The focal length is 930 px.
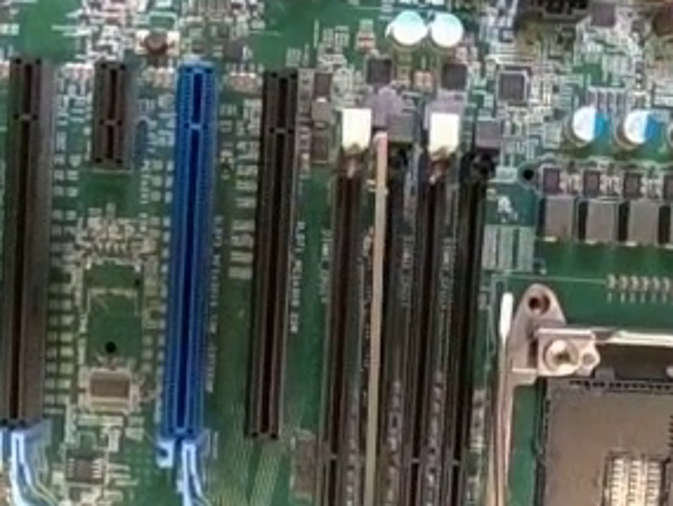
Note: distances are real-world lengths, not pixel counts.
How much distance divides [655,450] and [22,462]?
15.7cm

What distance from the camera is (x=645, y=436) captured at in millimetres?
236

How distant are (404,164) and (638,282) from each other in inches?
2.63

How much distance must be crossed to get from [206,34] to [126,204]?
0.05 metres

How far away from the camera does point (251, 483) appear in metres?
0.23

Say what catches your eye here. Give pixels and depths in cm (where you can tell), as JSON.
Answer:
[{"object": "processor socket", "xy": [636, 481], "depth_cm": 23.7}, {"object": "ram", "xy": [374, 351]}]

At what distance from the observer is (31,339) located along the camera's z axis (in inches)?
8.81

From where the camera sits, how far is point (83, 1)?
23.0cm

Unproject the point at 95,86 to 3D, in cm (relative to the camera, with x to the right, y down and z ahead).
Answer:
(-5.7, -3.9, 22.1)

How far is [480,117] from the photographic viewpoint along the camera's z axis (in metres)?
0.23

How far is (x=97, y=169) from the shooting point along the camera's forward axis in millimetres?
228

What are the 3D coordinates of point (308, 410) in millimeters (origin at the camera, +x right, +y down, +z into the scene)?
(-7, 40, 232)

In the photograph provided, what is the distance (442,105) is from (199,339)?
82mm

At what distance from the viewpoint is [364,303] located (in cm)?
23.1

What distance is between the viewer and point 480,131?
0.22m
